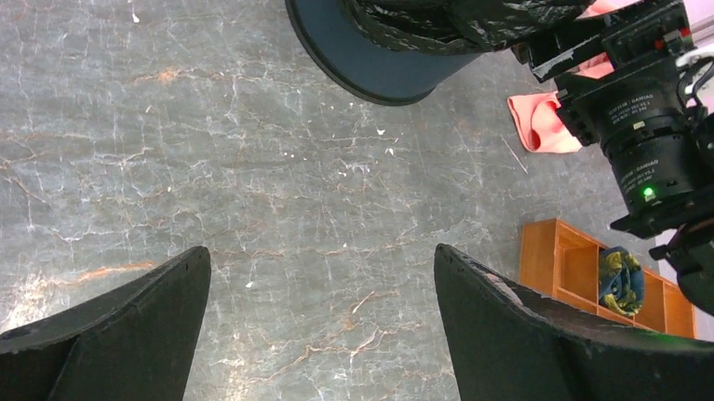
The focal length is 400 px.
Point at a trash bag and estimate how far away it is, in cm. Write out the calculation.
Position in the image: (433, 18)
Endpoints: (350, 18), (574, 18)
Size in pixels = 574 - 350 = 224 px
True size: about 17.1 cm
Distance = focal length * true size / size in pixels = 400 * 17.1 / 224 = 30.5 cm
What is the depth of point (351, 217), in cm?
41.8
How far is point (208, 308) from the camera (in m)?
0.334
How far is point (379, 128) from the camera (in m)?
0.460
